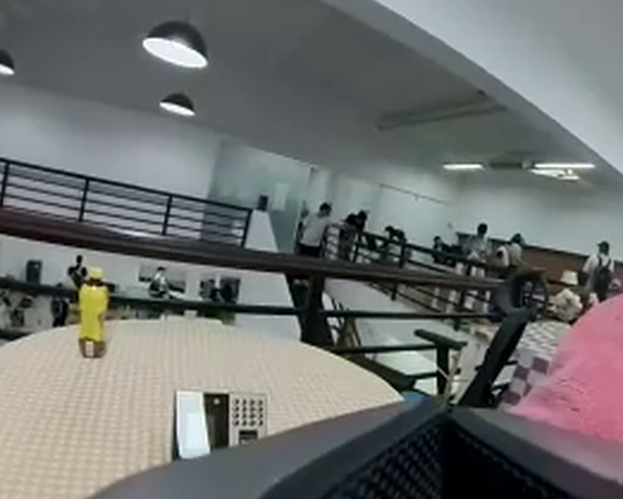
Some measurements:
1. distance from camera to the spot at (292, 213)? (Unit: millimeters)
It's 9200 mm away.
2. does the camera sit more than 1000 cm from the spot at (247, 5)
No
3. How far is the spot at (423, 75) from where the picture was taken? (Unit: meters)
I'd say 5.730 m.
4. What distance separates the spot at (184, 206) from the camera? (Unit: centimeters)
That's 827.6 cm.
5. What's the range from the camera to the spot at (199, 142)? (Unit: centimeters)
815.6 cm.
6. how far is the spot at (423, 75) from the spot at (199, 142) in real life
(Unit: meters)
5.070 m
